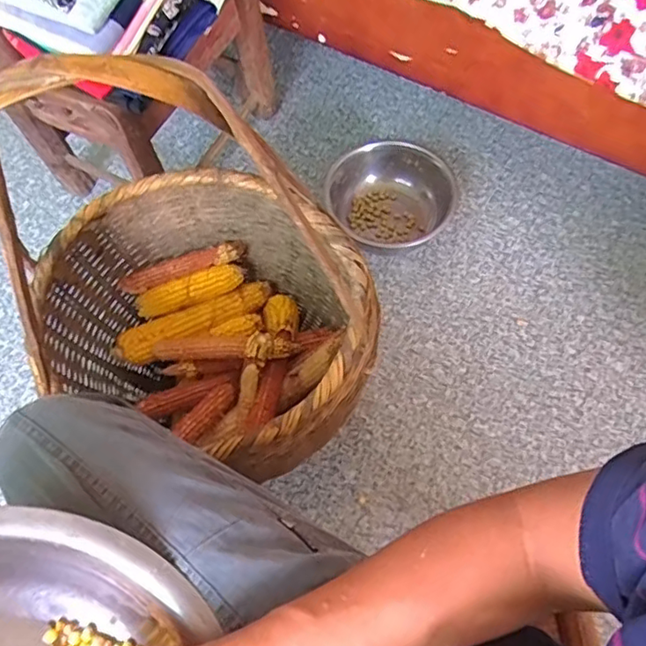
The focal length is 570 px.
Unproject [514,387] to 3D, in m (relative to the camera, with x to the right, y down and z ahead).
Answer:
(0.303, 0.102, 0.908)

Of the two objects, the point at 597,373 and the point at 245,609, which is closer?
the point at 245,609

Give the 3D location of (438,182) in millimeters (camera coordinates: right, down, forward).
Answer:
(204, -248, 1012)

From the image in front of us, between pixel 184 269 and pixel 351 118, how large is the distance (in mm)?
536

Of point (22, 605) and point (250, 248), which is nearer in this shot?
point (22, 605)

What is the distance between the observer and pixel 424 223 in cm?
103.1

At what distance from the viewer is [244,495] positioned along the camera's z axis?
453mm

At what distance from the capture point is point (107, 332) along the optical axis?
0.829m

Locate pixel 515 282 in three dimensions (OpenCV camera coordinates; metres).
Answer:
(0.333, -0.071, 0.992)

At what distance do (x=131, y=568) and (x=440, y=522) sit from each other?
0.705 ft

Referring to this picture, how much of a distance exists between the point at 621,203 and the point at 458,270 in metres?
0.351

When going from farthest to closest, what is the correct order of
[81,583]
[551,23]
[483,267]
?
[483,267]
[551,23]
[81,583]

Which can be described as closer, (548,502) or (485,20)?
(548,502)

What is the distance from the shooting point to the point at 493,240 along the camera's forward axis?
1037mm

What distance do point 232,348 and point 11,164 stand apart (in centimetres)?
69.7

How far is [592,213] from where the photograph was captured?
1.049m

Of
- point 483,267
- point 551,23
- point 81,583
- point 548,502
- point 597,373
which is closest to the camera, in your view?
point 548,502

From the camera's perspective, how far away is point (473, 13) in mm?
829

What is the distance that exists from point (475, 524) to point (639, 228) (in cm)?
87.2

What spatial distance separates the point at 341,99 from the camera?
1.184 metres

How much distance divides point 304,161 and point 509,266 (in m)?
0.436

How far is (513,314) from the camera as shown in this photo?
96.3 cm

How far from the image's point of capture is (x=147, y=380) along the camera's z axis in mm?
880
